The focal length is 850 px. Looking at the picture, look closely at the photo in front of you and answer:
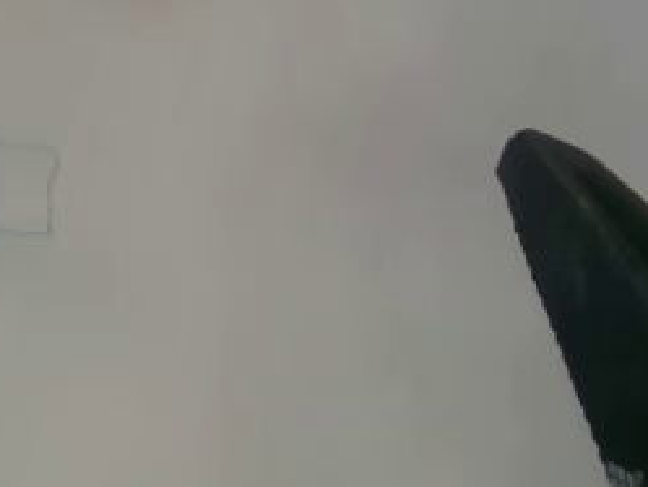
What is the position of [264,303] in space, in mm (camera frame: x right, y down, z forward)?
(-29, 28, 408)

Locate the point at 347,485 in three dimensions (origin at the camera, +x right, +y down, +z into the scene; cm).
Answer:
(0.8, 10.5, 38.8)

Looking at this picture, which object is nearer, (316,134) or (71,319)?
(71,319)

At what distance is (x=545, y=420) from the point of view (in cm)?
42.2

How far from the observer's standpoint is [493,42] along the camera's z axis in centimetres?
49.5

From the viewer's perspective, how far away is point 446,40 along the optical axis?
489 mm

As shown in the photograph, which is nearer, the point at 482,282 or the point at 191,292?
the point at 191,292

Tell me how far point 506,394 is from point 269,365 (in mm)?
109

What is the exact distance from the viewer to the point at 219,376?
39.1 cm

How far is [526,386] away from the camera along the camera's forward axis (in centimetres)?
42.6

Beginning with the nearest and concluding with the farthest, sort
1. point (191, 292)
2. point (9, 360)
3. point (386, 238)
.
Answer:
point (9, 360)
point (191, 292)
point (386, 238)

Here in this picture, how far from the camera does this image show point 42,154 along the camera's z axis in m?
0.407

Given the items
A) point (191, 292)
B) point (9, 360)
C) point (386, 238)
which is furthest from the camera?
point (386, 238)

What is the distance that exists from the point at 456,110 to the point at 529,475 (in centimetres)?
18.5

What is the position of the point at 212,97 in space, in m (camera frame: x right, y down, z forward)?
(-0.059, -0.077, 0.442)

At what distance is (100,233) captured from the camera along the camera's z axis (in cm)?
40.0

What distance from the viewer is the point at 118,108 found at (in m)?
0.426

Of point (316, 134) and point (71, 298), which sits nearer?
point (71, 298)

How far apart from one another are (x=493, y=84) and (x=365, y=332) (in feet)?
0.529

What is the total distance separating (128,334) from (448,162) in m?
0.189

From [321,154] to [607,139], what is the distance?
0.505ft

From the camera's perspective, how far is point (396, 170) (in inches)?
17.78

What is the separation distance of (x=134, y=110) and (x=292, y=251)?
109 mm
